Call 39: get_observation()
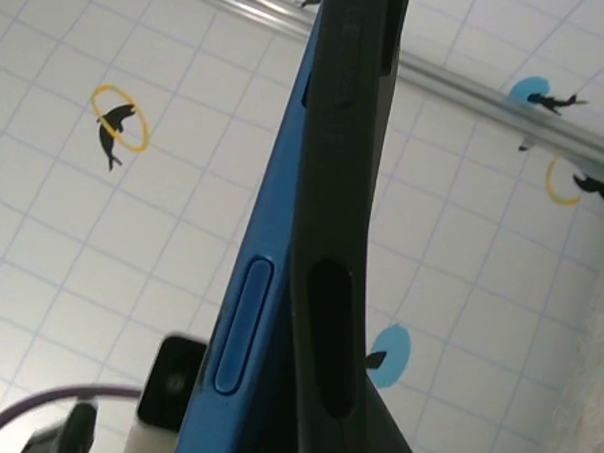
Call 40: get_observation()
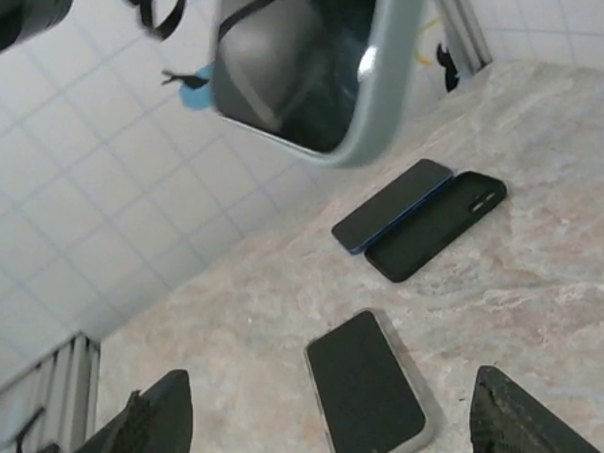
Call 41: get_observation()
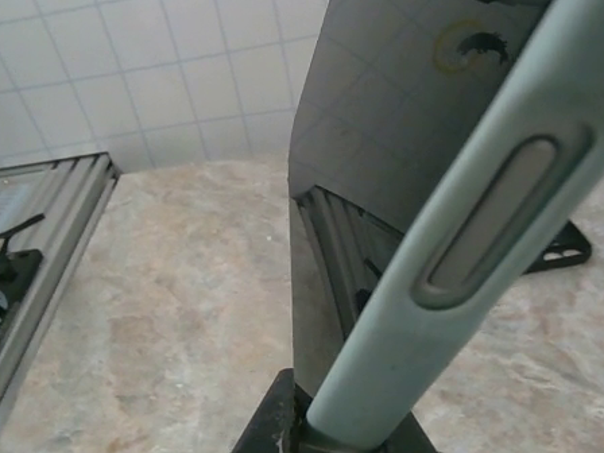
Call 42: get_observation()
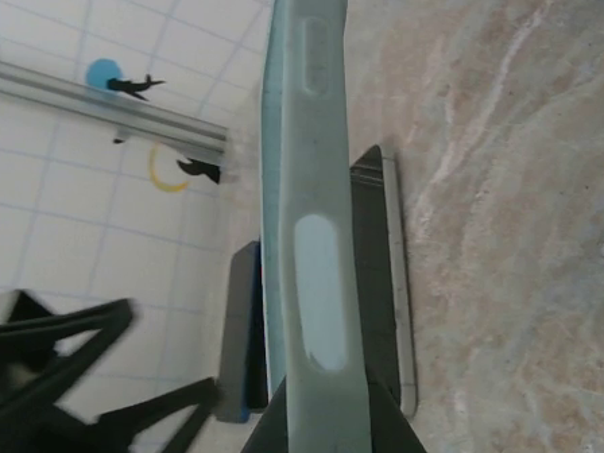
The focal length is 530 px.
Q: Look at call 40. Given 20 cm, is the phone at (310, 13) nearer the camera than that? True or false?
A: true
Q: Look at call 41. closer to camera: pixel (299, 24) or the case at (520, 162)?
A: the case at (520, 162)
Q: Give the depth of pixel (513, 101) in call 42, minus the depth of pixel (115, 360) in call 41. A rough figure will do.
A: -24 cm
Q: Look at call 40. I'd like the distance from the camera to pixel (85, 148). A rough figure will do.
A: around 70 cm
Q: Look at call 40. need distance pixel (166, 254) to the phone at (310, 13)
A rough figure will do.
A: around 71 cm
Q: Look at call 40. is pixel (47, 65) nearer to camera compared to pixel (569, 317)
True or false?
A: false
